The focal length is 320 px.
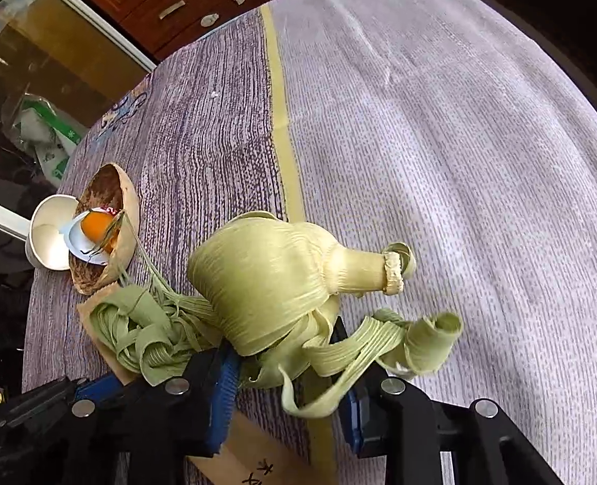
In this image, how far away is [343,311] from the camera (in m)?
0.126

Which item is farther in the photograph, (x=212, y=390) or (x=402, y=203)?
(x=402, y=203)

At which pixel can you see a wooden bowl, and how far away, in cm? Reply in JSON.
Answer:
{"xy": [129, 209], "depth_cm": 19.4}

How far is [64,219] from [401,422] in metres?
0.309

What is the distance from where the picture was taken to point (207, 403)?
0.237 ft

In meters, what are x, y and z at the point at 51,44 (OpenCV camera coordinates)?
(-0.786, -0.651, 0.631)

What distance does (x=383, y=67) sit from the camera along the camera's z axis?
0.559ft

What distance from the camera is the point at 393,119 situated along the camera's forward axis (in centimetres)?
15.3

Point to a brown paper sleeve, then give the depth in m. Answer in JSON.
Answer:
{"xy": [284, 483], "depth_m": 0.100}

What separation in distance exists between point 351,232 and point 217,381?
0.087 meters

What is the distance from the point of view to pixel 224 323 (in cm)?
9.4

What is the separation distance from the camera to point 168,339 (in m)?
0.125

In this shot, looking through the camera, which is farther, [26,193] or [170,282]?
[26,193]

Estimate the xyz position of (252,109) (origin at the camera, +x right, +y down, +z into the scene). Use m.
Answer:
(-0.032, -0.094, 0.209)

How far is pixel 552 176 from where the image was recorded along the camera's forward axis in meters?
0.103

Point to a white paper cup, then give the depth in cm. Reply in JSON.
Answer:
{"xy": [50, 237], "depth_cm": 22.4}

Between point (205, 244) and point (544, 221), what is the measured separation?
131 millimetres

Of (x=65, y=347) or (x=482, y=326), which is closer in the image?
(x=482, y=326)

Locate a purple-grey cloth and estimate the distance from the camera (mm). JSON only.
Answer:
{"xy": [470, 174], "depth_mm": 123}

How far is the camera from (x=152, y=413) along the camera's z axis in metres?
0.066

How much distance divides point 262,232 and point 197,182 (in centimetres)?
12.8
